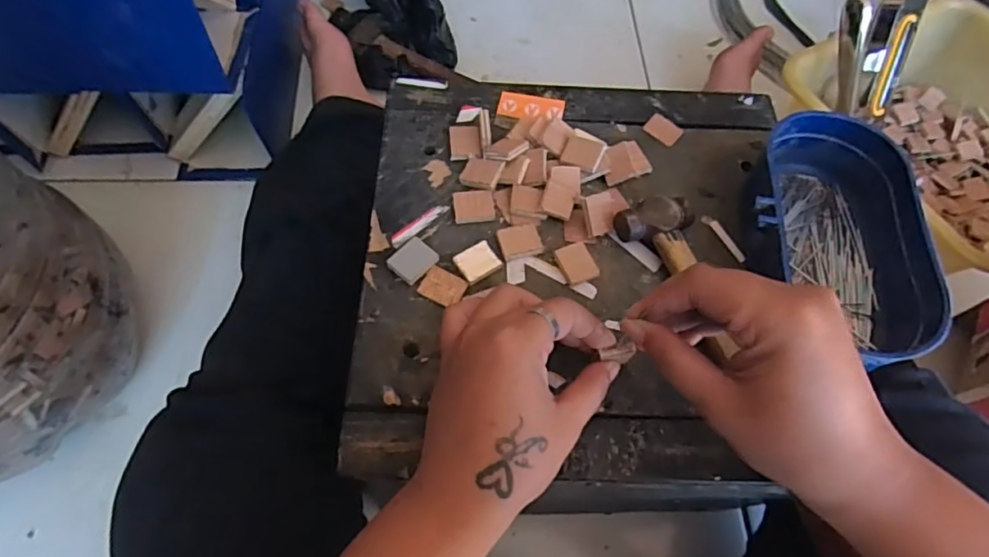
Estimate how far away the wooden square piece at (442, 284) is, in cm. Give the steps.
Edge pixels: (424, 276), (463, 296)
Physical size ≈ 2.6 cm
Size in pixels = √((463 - 424)² + (296 - 276)²) = 44 px
Focal length ≈ 560 px
Distance = focal length · physical size / size in pixels = 560 · 2.6 / 44 = 33.1 cm
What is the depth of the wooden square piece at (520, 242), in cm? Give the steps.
Edge pixels: (499, 246), (540, 236)
Physical size ≈ 2.6 cm
Size in pixels = √((540 - 499)² + (246 - 236)²) = 42 px
Distance = focal length · physical size / size in pixels = 560 · 2.6 / 42 = 34.7 cm
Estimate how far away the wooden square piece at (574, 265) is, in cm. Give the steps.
Edge pixels: (567, 245), (587, 281)
Physical size ≈ 2.5 cm
Size in pixels = √((587 - 567)² + (281 - 245)²) = 41 px
Distance = focal length · physical size / size in pixels = 560 · 2.5 / 41 = 34.1 cm
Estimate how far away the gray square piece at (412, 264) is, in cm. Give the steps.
Edge pixels: (396, 275), (428, 245)
Physical size ≈ 2.6 cm
Size in pixels = √((428 - 396)² + (275 - 245)²) = 44 px
Distance = focal length · physical size / size in pixels = 560 · 2.6 / 44 = 33.1 cm
